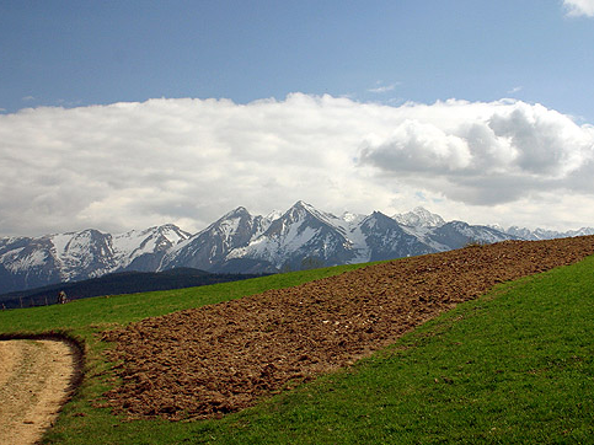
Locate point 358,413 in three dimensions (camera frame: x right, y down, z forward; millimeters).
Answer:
(2154, 6694, 16205)

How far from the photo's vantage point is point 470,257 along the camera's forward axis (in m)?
46.6

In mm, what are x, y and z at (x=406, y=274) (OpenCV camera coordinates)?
(10235, 4909, 43250)

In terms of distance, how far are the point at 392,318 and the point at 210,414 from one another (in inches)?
535

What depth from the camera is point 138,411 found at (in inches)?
820

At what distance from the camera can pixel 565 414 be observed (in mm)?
12820

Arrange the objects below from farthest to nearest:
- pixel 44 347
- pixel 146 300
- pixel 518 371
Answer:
1. pixel 146 300
2. pixel 44 347
3. pixel 518 371

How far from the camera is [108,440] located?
59.3 feet

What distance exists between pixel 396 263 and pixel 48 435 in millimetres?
39303

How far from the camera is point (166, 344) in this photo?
30.4m

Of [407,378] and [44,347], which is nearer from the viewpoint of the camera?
[407,378]

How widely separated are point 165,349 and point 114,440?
1137cm

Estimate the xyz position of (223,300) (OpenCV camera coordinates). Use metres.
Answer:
(-7.19, 7.66, 45.46)

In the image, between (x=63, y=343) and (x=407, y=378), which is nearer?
(x=407, y=378)

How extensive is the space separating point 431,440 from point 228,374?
498 inches

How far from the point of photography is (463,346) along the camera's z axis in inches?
832

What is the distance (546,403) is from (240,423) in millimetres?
10557

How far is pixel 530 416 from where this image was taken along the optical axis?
1317cm

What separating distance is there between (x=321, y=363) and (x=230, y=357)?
5859mm

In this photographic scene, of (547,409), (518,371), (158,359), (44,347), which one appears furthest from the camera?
(44,347)

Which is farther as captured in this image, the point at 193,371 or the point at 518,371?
the point at 193,371

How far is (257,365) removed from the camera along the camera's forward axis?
2419cm

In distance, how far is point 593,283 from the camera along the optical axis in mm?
27951
